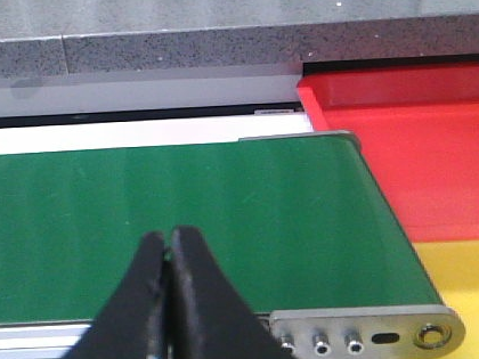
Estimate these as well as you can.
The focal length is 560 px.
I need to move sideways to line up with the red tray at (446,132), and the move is 24 centimetres to the right.
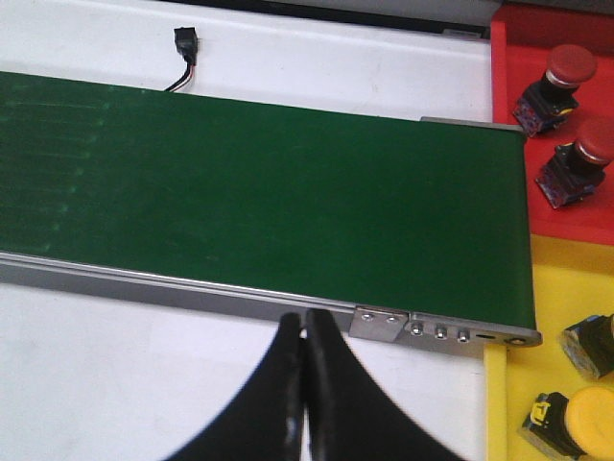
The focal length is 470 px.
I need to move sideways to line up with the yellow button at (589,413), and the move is 15 centimetres to the right.
